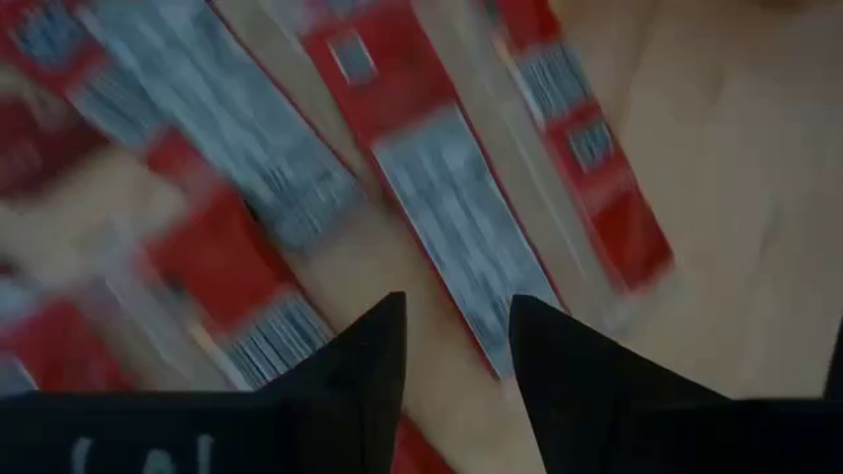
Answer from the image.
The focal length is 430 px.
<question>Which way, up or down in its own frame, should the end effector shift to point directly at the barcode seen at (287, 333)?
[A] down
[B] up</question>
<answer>[A]</answer>
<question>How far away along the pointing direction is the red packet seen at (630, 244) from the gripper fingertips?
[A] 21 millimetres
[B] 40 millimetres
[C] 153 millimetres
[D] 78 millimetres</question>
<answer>[D]</answer>
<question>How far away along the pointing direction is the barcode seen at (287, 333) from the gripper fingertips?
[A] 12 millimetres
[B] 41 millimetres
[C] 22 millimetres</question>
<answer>[B]</answer>
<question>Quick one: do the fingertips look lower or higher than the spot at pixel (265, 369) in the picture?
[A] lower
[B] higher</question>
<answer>[B]</answer>
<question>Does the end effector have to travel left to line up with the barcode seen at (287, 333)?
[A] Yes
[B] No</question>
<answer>[A]</answer>
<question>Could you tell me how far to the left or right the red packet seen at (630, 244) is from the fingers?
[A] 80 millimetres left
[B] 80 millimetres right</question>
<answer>[B]</answer>
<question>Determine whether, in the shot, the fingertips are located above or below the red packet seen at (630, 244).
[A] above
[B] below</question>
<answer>[B]</answer>
